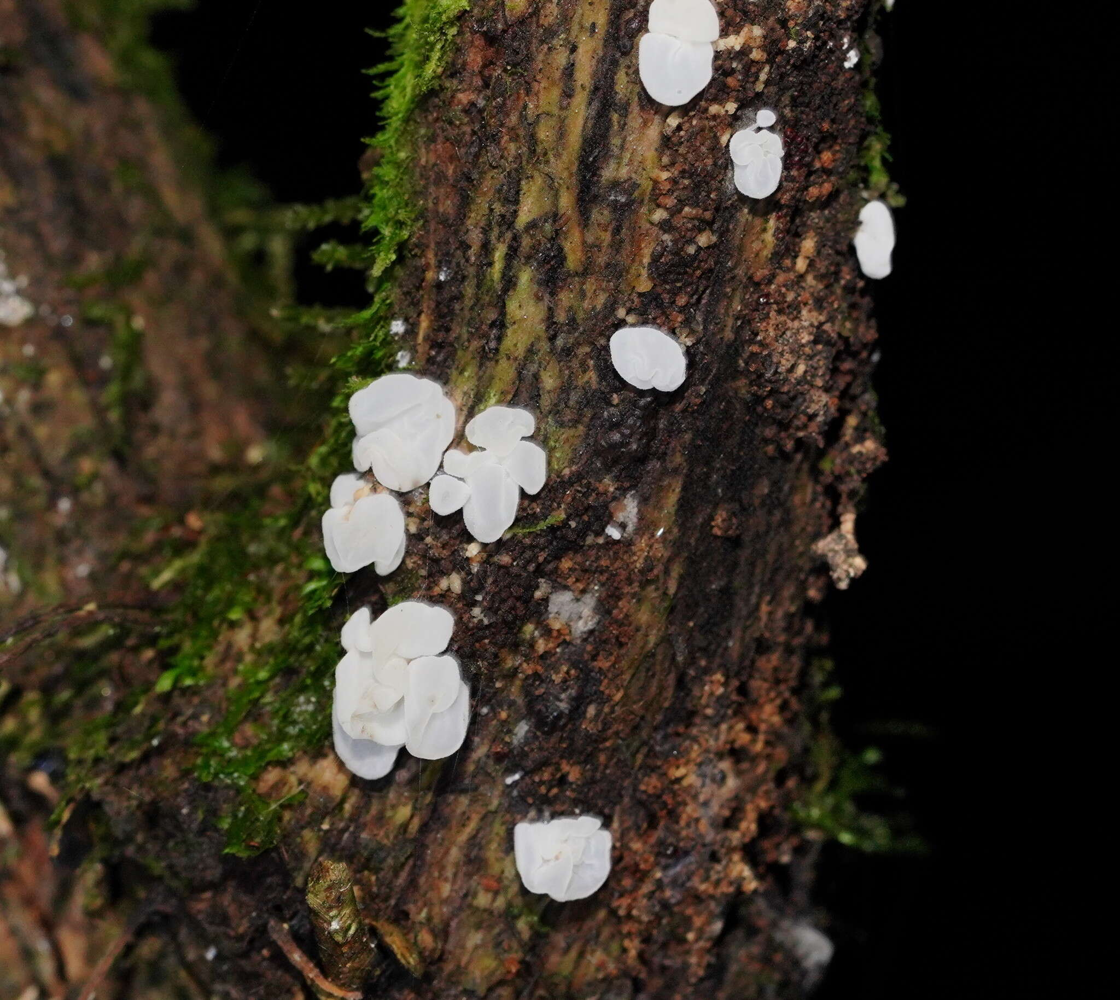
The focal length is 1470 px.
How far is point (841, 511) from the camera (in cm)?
17.0
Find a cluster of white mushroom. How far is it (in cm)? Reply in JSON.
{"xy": [414, 459], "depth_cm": 15.2}
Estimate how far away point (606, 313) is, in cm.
15.0
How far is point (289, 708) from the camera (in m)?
0.165
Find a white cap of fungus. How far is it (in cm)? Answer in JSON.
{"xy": [400, 685], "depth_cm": 15.3}
